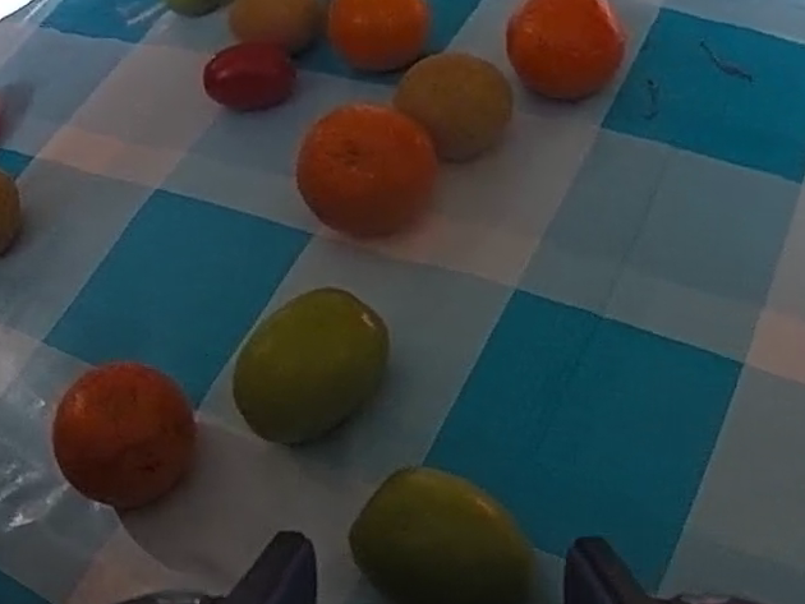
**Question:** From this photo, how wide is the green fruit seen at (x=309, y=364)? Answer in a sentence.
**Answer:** It's about 36 mm across.

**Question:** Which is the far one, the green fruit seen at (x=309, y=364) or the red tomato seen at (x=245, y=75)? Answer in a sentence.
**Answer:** It's the red tomato.

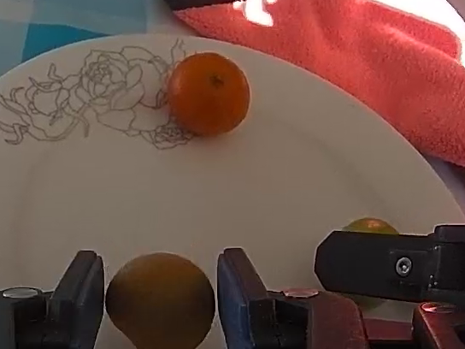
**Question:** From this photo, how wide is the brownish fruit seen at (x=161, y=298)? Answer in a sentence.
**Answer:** It's about 25 mm across.

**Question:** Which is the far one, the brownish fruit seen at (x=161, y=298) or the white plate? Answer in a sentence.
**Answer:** It's the white plate.

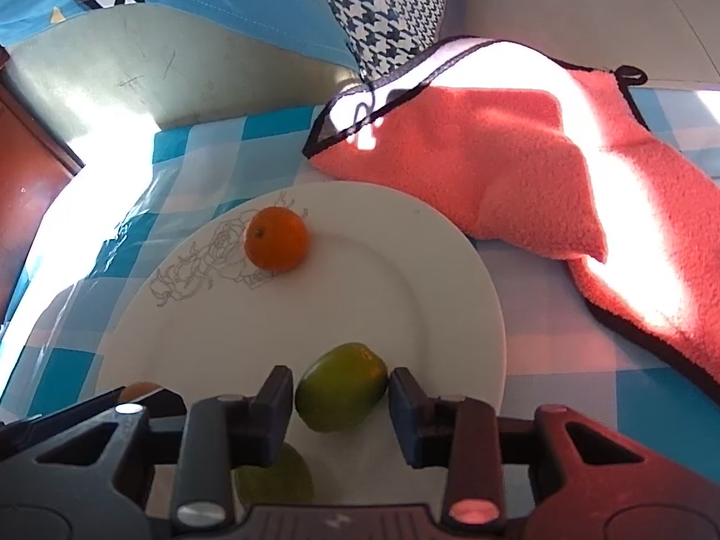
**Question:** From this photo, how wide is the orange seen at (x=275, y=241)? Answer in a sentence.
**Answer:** It's about 31 mm across.

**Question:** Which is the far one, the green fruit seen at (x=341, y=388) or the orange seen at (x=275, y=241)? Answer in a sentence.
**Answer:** It's the orange.

